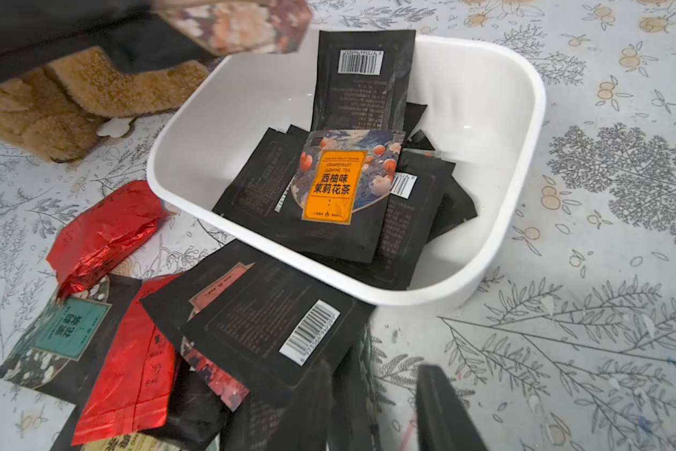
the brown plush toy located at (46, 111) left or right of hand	Left
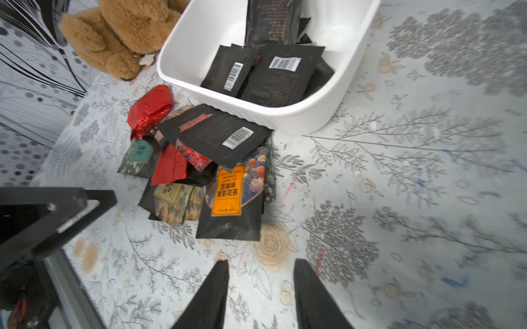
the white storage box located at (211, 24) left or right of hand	Left
